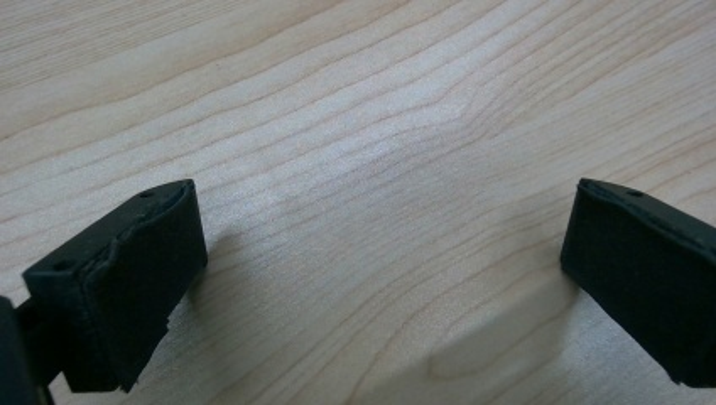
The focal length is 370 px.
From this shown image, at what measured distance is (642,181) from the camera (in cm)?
10.3

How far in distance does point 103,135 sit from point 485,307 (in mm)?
116

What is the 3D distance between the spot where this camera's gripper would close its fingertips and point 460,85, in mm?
49

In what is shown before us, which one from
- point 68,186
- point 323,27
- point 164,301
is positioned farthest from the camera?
point 323,27

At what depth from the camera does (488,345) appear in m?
0.086

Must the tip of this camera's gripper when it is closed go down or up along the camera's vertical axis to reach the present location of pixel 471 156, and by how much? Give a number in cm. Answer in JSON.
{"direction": "up", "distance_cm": 2.0}

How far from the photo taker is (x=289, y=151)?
105mm

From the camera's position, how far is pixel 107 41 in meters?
0.119

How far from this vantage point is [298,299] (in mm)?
90

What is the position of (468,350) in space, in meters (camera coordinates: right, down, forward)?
(0.026, 0.035, 0.086)

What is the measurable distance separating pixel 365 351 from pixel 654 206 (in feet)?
0.217

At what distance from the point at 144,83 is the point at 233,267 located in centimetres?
6.7

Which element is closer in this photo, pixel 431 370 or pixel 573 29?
pixel 431 370

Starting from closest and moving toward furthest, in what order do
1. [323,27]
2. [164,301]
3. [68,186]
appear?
1. [164,301]
2. [68,186]
3. [323,27]

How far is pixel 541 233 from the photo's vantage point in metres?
0.097

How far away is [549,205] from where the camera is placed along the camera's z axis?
10.0cm

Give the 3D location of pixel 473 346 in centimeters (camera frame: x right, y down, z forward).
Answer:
(2.8, 3.4, 8.6)

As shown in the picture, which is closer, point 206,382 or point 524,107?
point 206,382

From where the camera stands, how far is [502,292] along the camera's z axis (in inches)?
3.58

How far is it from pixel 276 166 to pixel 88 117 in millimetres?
60

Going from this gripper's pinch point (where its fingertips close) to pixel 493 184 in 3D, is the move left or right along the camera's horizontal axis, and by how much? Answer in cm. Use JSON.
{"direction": "right", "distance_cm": 2.8}

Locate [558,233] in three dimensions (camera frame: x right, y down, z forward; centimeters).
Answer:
(5.4, 0.9, 9.7)

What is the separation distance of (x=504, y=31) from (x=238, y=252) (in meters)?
0.112

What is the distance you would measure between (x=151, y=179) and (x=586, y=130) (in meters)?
0.128

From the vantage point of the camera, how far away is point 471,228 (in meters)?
0.097

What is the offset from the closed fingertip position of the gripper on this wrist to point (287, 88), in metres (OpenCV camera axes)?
(-0.032, -0.042, 0.001)

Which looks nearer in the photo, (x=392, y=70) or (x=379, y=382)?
(x=379, y=382)
